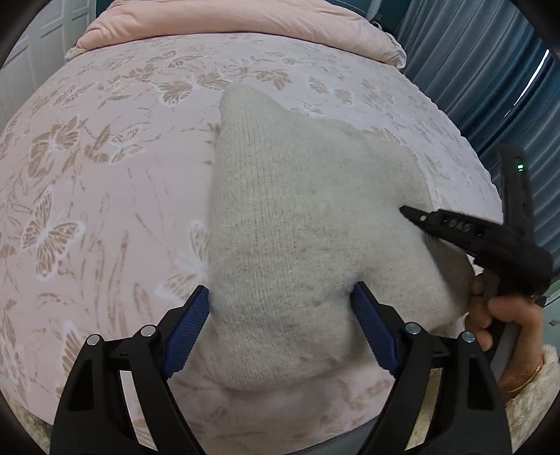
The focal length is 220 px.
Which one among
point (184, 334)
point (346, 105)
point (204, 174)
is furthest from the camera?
point (346, 105)

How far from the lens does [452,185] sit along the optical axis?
14.49 inches

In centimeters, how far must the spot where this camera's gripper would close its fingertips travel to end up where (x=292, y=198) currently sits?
5.4

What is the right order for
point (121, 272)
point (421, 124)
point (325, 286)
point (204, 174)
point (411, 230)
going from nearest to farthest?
point (325, 286)
point (121, 272)
point (411, 230)
point (204, 174)
point (421, 124)

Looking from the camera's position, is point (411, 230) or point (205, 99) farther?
point (205, 99)

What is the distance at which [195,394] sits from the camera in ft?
0.37

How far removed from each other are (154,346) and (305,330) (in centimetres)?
7.8

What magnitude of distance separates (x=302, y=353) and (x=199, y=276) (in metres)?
0.10

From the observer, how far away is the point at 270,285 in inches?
4.47

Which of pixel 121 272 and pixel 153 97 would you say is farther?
pixel 153 97

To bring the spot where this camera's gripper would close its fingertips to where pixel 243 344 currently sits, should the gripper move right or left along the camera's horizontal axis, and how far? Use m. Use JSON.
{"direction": "left", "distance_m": 0.020}

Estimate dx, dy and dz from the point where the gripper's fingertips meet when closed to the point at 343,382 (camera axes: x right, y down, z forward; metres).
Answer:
(0.055, 0.099, 0.014)

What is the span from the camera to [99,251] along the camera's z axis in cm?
14.2

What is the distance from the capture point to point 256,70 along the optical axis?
37.5cm

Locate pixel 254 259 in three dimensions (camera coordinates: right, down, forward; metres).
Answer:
(-0.014, 0.018, 0.118)

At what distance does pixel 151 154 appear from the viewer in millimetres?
205

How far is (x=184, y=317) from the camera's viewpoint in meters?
0.08

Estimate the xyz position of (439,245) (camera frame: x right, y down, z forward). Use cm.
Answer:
(15.8, 1.8, 17.1)

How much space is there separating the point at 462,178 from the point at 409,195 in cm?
42.2

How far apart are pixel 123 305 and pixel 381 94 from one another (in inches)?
29.93

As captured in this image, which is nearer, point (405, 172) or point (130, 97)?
point (405, 172)

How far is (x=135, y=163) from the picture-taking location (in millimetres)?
194

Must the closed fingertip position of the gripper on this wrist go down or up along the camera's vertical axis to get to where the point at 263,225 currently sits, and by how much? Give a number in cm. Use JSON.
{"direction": "up", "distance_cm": 3.5}

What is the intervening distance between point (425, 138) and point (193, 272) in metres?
0.62

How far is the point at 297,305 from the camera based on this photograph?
4.37 inches

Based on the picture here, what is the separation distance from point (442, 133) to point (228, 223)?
82.0 cm

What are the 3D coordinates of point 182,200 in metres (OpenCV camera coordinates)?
(-0.092, -0.026, 0.189)
